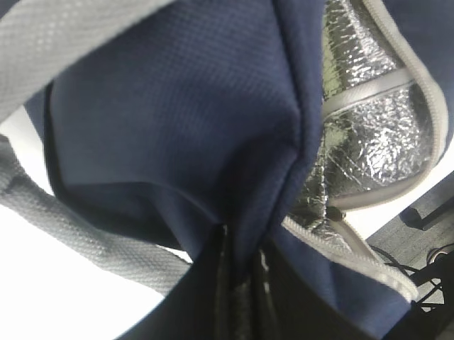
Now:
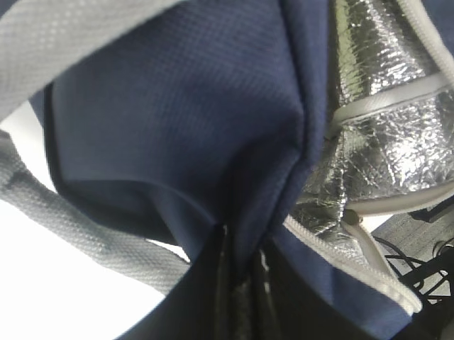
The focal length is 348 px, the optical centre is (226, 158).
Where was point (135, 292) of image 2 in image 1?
[131, 298]
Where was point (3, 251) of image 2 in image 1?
[0, 256]
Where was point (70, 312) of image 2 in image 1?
[67, 318]
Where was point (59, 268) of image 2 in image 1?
[55, 273]
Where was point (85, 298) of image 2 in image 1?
[82, 304]
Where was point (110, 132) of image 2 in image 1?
[109, 137]
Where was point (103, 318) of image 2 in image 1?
[99, 324]
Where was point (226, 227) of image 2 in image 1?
on the gripper
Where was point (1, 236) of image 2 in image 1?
out of view
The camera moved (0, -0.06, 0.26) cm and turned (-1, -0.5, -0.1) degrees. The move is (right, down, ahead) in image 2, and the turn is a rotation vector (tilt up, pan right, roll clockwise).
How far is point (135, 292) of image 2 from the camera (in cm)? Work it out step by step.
Match in image 1: (131, 298)
Lens distortion: small
Without the rotation = (131, 298) rotated by (1, 0.5, 0.1) degrees = (135, 291)
Parallax in y = 291 - 292 = -1 px, too small to triangulate
Depth by eye ~ 27.9 cm
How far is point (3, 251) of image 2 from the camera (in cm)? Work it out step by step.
Match in image 1: (0, 256)
Lens distortion: small
Without the rotation = (0, 256) rotated by (1, 0.5, 0.1) degrees = (5, 249)
Parallax in x = 5 - 3 = 2 px, too small to triangulate
Depth by eye ~ 24.0 cm
